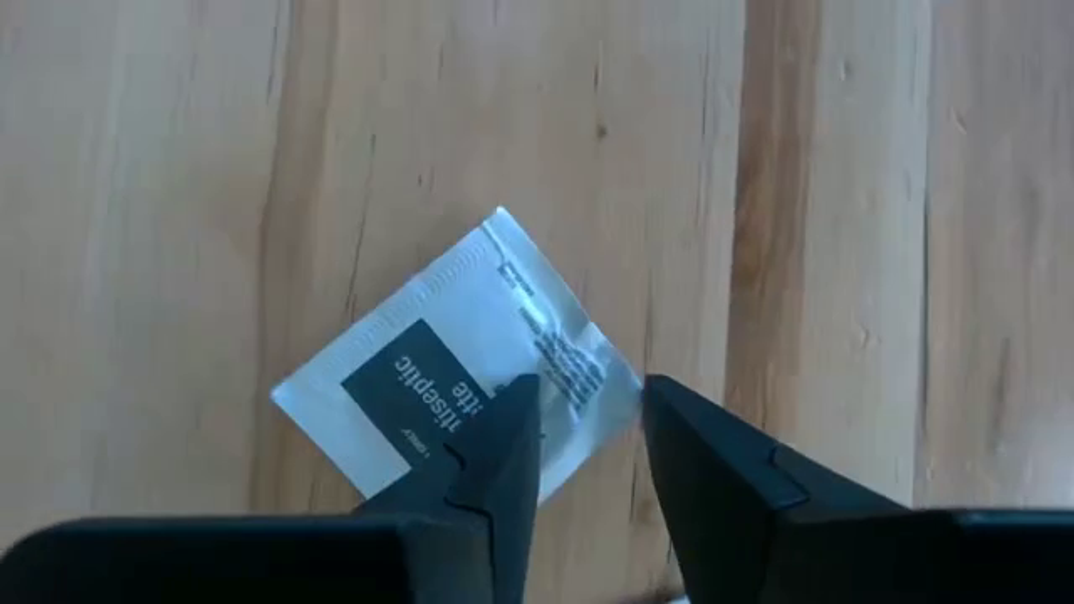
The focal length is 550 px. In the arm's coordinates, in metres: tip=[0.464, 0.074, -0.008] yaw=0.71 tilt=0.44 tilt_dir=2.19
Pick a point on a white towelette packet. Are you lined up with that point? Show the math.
White towelette packet: pixel (482, 324)
Where the gripper would land: (600, 395)
Offset right in the picture ≈ -0.022 m
Offset up in the picture ≈ 0.014 m
Picture right, in the arm's axes = (cos(yaw), sin(yaw)) = (cos(0.71), sin(0.71)) = (0.758, 0.652)
Picture up, in the arm's axes = (-sin(yaw), cos(yaw)) = (-0.652, 0.758)
Move = offset right × picture right + offset up × picture up = -0.022 × (0.758, 0.652) + 0.014 × (-0.652, 0.758) = (-0.026, -0.004) m
Goal = tip + move = (0.464, 0.074) + (-0.026, -0.004) = (0.438, 0.070) m
Distance to move = √((-0.026)² + (-0.004)²) = 0.026 m
Lined up (within 0.02 m)? 0.026 ≥ 0.02, so no
